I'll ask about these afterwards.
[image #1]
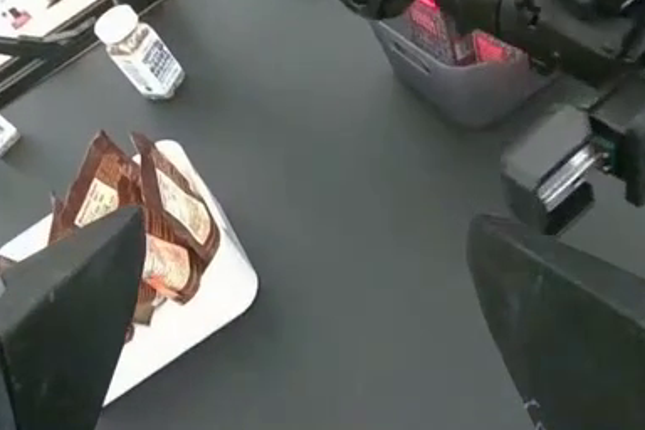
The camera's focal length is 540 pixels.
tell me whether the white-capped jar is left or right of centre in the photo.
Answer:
left
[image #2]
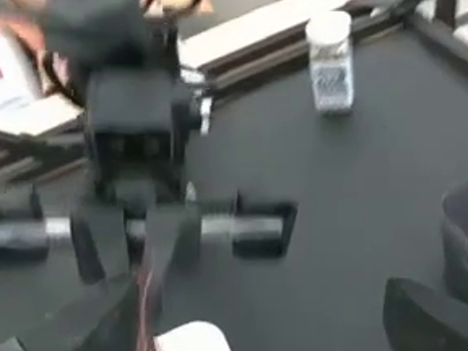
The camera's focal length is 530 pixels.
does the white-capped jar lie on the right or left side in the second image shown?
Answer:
right
